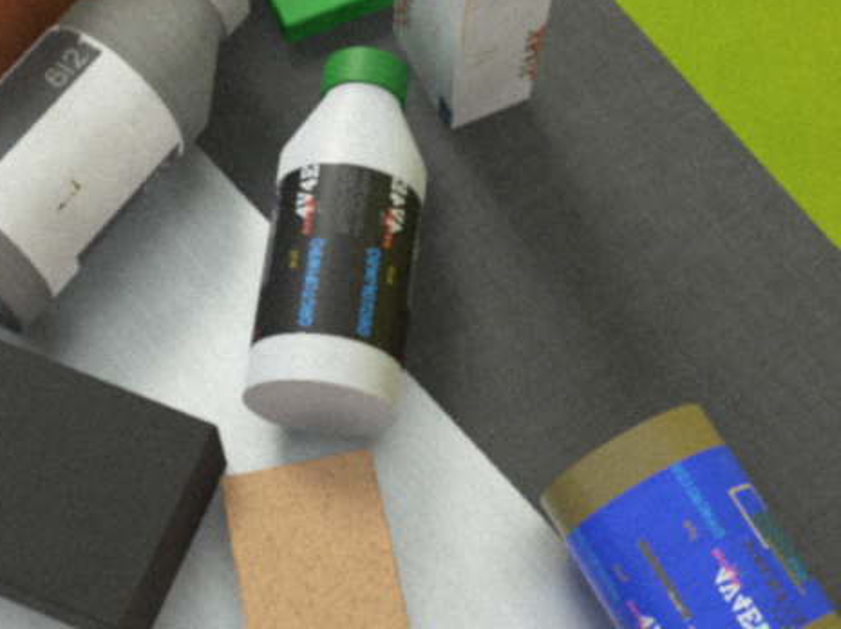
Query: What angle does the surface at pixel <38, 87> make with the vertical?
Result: 80 deg
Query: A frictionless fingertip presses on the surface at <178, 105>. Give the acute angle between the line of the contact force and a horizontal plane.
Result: 25 deg
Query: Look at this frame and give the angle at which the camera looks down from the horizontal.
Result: 65 deg
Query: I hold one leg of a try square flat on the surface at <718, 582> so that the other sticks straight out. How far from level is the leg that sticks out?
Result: 80 deg
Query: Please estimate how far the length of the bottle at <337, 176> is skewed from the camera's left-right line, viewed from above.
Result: 84 deg
